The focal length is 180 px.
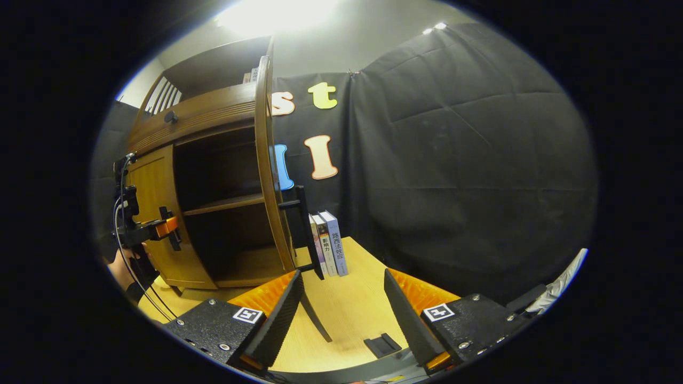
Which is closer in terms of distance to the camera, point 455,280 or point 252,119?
point 252,119

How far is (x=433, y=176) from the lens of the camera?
2.052 feet

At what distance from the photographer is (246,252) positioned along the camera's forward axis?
628mm

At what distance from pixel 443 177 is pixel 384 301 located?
538 millimetres

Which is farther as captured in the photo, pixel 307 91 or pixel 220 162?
pixel 307 91

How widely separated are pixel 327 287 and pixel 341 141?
3.395 ft

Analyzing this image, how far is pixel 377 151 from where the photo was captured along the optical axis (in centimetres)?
92.7

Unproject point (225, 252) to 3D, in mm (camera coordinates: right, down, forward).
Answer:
(-547, 299, 624)

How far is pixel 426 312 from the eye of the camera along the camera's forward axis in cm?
6.1

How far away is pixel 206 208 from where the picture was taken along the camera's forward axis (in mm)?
335

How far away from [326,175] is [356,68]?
1187 millimetres

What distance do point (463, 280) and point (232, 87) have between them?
109.1 centimetres

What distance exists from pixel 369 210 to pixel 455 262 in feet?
2.04

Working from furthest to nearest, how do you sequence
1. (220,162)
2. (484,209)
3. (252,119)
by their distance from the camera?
(220,162) → (484,209) → (252,119)

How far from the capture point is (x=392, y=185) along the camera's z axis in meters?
0.85

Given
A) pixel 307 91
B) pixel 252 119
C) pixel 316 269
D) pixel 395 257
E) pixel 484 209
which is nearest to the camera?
pixel 316 269

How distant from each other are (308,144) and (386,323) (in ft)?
3.85

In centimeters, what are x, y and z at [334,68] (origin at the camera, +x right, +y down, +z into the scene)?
(-7.2, -127.7, 110.0)

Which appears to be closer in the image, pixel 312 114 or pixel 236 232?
pixel 236 232

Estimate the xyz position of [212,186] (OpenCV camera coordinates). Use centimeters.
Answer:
(-57.2, -4.6, 59.6)

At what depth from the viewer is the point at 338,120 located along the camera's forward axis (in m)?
1.15

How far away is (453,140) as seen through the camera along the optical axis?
513 mm

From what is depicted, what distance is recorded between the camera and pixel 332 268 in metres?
0.60
